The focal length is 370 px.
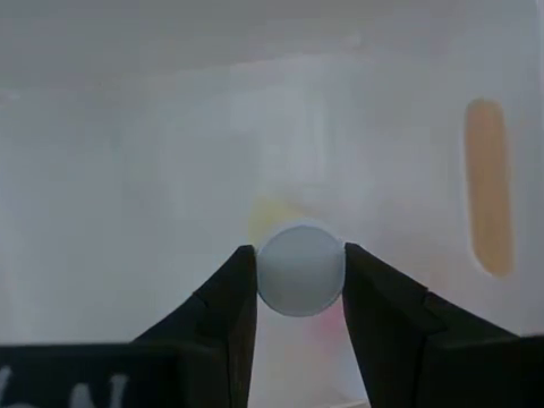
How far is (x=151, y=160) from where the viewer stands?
0.531ft

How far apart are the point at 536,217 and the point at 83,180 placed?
0.222 m

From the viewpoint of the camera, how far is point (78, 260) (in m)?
0.163

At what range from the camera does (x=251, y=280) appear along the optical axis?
88 millimetres

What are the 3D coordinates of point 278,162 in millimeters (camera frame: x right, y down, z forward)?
(3, -19, 169)

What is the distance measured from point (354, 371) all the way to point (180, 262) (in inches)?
3.98

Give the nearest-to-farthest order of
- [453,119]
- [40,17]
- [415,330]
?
[415,330]
[40,17]
[453,119]

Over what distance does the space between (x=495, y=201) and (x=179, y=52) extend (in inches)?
6.62

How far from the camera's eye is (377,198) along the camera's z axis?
0.580 ft

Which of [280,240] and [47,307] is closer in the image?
[280,240]

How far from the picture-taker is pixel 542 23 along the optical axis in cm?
17.8

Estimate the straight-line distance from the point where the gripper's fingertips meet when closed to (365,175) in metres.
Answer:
0.081

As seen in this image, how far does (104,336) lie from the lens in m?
0.168

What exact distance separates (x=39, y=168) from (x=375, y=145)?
151 millimetres

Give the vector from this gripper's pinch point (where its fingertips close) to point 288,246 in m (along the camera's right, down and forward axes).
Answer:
(-0.004, -0.008, -0.014)

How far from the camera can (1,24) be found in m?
0.148

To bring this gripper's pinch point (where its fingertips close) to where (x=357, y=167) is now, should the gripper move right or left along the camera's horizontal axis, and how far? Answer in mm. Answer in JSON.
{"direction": "right", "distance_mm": 32}

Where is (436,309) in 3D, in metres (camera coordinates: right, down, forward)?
(0.032, 0.020, 0.071)

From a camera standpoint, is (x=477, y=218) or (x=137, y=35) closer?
(x=137, y=35)

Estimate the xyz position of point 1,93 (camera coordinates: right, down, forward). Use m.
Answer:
(-0.114, -0.046, 0.151)

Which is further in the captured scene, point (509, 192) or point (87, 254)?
point (509, 192)

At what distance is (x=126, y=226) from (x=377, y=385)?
0.126 m

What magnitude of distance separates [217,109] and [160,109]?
2.5cm

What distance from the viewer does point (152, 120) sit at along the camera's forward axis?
16.0 centimetres

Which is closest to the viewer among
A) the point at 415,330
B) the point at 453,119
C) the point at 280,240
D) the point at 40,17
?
the point at 415,330

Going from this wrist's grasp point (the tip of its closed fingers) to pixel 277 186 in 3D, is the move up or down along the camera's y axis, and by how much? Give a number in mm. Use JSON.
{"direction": "up", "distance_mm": 27}

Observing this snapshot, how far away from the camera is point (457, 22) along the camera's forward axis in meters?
0.173
